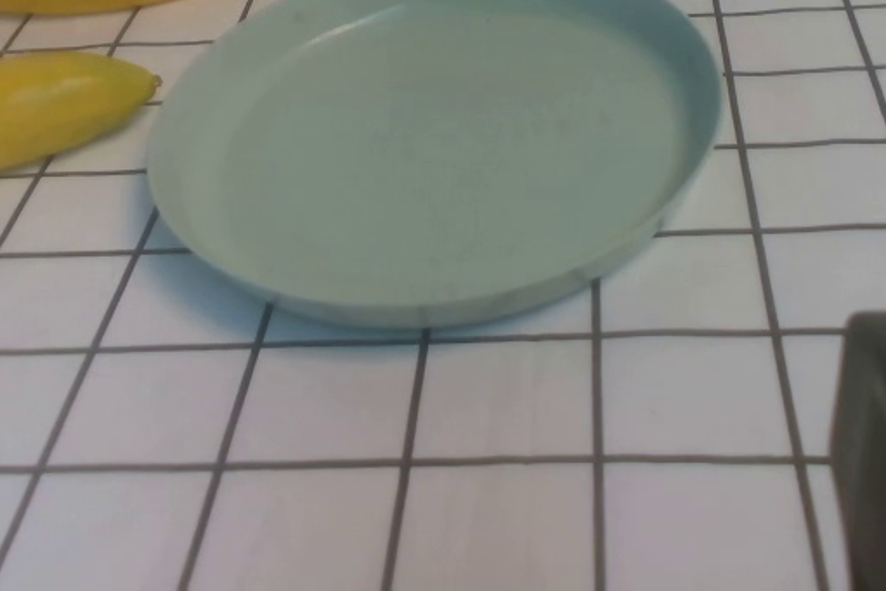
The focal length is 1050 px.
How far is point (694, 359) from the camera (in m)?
0.29
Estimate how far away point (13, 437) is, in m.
0.29
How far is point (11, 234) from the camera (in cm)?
35.6
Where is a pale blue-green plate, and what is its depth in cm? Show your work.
Location: (443, 139)
Edges: (151, 141), (711, 141)
Apparent size = 711 - 151 = 560 px
Actual size ~ 18.6 cm
Distance from the camera = focal length * actual size / apparent size = 1050 * 18.6 / 560 = 34.9 cm
